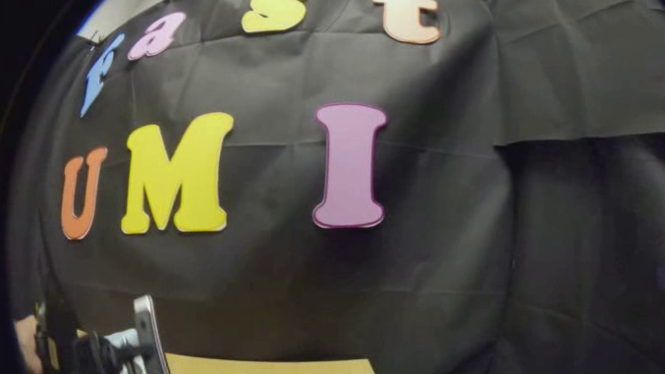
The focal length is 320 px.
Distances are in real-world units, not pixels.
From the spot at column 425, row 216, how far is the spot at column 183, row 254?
~62.4cm.

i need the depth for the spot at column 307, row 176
~78.5cm.

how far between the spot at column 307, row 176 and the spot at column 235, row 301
~39.0cm.

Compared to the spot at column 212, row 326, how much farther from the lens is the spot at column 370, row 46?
~14.4cm.

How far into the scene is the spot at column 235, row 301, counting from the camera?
~72.8cm.

